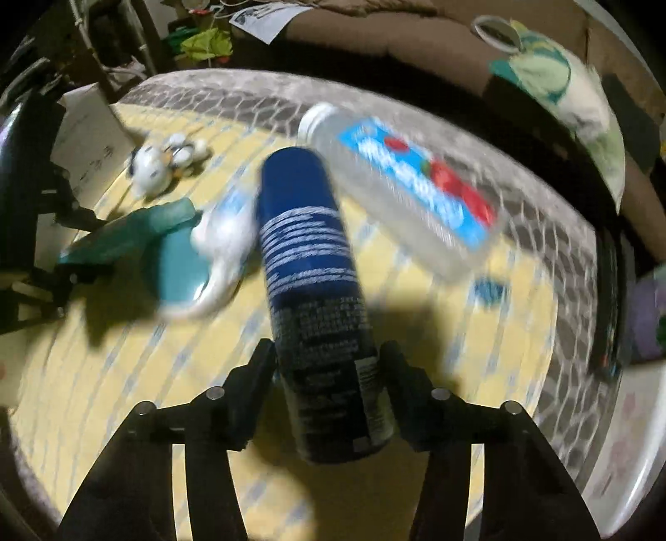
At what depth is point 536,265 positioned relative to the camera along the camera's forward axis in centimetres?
16.1

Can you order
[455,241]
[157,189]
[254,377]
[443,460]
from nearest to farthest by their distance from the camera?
1. [443,460]
2. [254,377]
3. [455,241]
4. [157,189]

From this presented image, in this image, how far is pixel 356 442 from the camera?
8.2 cm

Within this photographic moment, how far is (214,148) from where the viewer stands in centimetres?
20.4

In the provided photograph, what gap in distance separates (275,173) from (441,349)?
0.146 metres

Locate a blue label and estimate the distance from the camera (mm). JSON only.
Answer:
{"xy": [408, 187], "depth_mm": 134}

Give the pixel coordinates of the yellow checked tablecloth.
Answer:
[104, 374]

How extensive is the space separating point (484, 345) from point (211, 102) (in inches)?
14.58

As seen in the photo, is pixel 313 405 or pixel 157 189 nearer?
pixel 313 405

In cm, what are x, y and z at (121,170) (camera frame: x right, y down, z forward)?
(-23.0, -11.9, 20.0)

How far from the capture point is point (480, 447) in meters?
0.117

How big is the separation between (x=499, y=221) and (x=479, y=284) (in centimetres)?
4.7

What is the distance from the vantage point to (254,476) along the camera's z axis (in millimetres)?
116

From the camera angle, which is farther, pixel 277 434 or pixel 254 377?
pixel 277 434

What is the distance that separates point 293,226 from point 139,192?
0.544 ft

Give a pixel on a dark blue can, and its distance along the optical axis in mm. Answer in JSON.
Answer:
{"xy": [312, 271], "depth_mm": 108}

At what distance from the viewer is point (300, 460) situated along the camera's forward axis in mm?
121

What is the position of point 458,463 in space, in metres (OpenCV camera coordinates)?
(0.033, 0.047, 0.045)

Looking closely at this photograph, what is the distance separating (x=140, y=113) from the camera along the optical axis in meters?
0.245

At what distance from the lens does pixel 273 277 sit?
116mm
